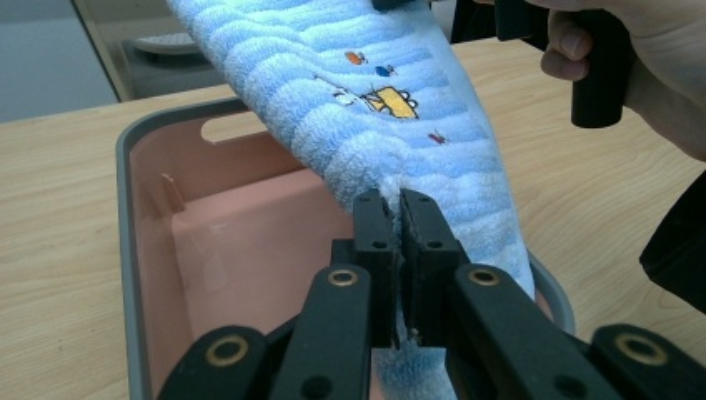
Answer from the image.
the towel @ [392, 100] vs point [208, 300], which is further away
point [208, 300]
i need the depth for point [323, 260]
28.9 cm
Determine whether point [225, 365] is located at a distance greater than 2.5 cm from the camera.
yep
